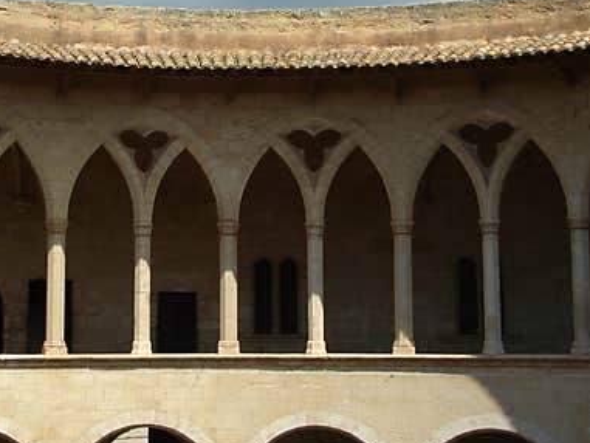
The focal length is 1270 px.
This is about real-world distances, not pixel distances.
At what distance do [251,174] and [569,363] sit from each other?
21.9 ft

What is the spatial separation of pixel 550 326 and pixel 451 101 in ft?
15.9

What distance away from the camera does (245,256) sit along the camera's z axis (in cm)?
2415

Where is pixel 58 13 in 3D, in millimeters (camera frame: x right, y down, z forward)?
(-4135, -3637, 21814)

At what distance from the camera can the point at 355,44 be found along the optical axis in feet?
74.5

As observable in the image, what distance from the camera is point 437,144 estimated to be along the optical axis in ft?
68.3

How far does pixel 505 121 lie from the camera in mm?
20461

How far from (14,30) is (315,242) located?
6311mm

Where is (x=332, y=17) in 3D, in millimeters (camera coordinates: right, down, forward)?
(667, -3668, 22816)

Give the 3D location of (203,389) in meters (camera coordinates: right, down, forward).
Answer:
(-1.48, 2.70, 20.52)

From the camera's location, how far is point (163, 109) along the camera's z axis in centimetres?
2101

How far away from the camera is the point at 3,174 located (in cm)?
2320

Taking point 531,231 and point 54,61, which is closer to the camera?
point 54,61

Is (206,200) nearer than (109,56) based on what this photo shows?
No

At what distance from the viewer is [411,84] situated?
68.5 feet

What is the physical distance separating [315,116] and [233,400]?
486 centimetres

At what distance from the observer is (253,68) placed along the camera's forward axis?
20138 millimetres

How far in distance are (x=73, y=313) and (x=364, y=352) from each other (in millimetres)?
5434

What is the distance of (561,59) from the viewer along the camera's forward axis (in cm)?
1931

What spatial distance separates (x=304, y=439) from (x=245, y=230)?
4.09m
